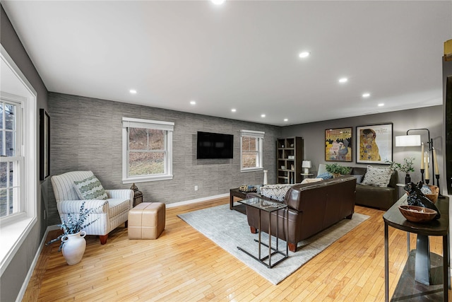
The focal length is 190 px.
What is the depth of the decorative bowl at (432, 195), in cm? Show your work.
Edge pixels: (435, 185), (430, 200)
Real span ~ 14.4 cm
Span in the image = sqrt((435 - 430)**2 + (200 - 185)**2) = 16 px
Distance = focal length * real span / span in the image = 190 * 14.4 / 16 = 171.0 cm
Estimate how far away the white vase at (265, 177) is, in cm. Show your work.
Edge pixels: (265, 169), (265, 185)
Real span ~ 39.9 cm
Span in the image = 185 - 169 = 16 px
Distance = focal length * real span / span in the image = 190 * 39.9 / 16 = 473.8 cm
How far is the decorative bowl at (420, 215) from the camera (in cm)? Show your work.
Edge pixels: (399, 210), (437, 214)
Real span ~ 27.2 cm
Span in the image = sqrt((437 - 399)**2 + (214 - 210)**2) = 38 px
Distance = focal length * real span / span in the image = 190 * 27.2 / 38 = 136.0 cm
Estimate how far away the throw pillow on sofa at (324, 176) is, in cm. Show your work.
Edge pixels: (316, 177), (331, 174)
Real span ~ 37.5 cm
Span in the image = sqrt((331 - 316)**2 + (177 - 174)**2) = 15 px
Distance = focal length * real span / span in the image = 190 * 37.5 / 15 = 475.0 cm
